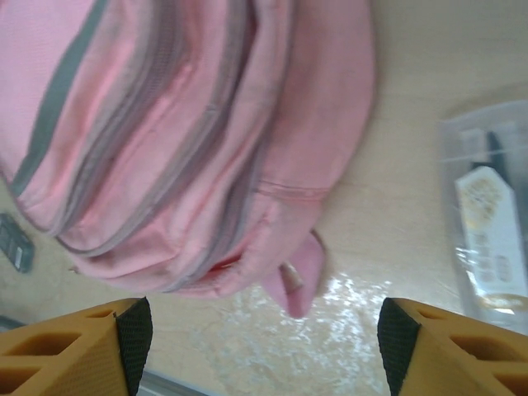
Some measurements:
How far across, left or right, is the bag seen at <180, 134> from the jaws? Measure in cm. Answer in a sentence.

Measured left/right from the fingertips, the bag seen at <180, 134> sits 4.2 centimetres left.

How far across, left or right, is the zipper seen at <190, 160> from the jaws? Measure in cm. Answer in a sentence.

Measured left/right from the fingertips, the zipper seen at <190, 160> sits 3.9 centimetres left.

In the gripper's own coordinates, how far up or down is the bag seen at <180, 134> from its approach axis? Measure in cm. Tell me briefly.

It's 2.8 centimetres up in the gripper's frame.

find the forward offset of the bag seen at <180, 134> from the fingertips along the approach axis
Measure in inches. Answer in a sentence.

In the gripper's forward direction, the gap from the tips to the bag seen at <180, 134> measures 3.5 inches.

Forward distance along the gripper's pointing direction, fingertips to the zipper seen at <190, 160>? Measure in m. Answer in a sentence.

In the pointing direction, the distance still to close between the jaws and the zipper seen at <190, 160> is 0.088 metres.

